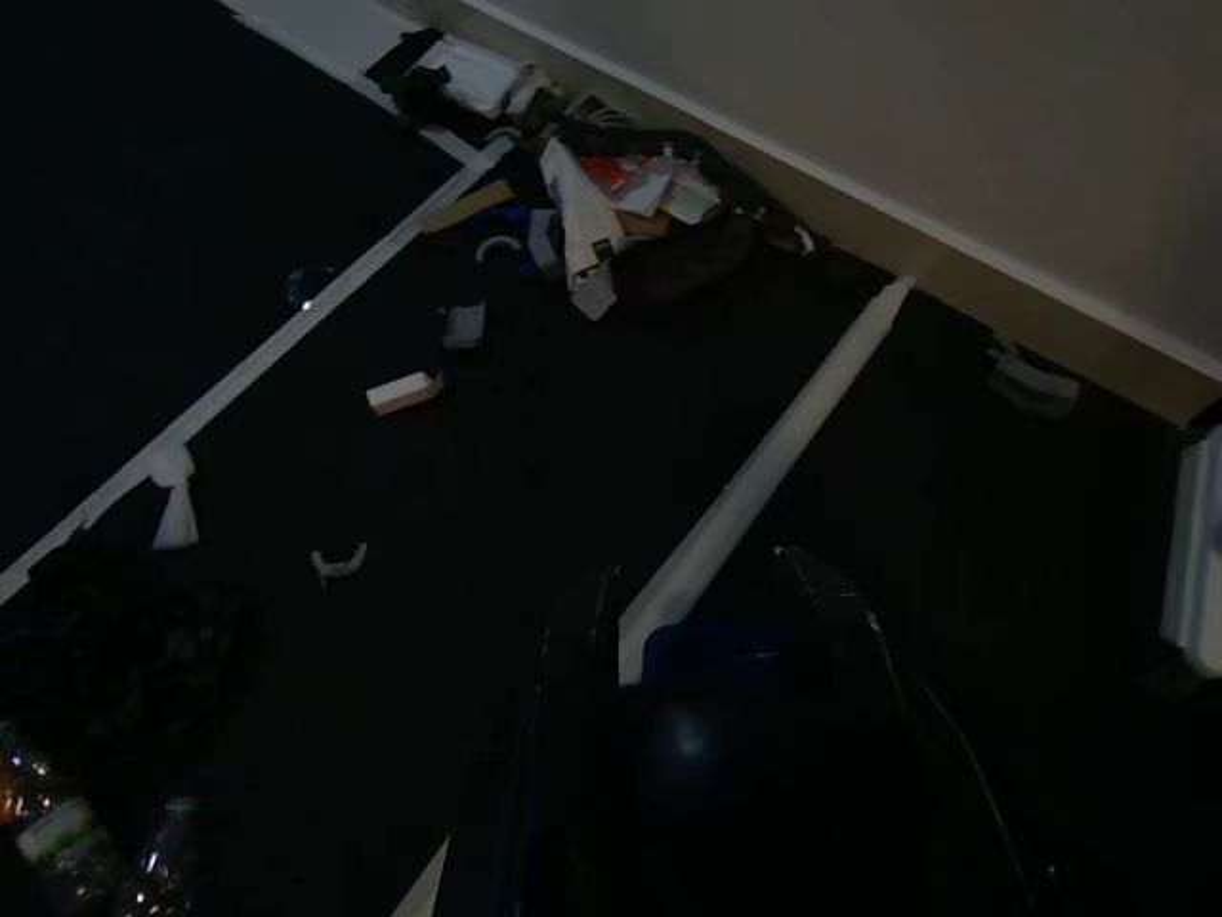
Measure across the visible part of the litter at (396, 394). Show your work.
Actual size ≈ 9.0 cm
Endpoints: (369, 404), (441, 379)
Size in pixels = √((441 - 369)² + (404 - 379)²) = 76 px
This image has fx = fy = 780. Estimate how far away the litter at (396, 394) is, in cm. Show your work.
Distance from the camera = focal length × actual size / size in pixels = 780 × 9.0 / 76 = 92.4 cm
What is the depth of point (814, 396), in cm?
89.7
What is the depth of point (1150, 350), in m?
0.777
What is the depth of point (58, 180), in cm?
116.9
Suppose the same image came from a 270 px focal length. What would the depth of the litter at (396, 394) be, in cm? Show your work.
Distance from the camera = focal length × actual size / size in pixels = 270 × 9.0 / 76 = 32.0 cm
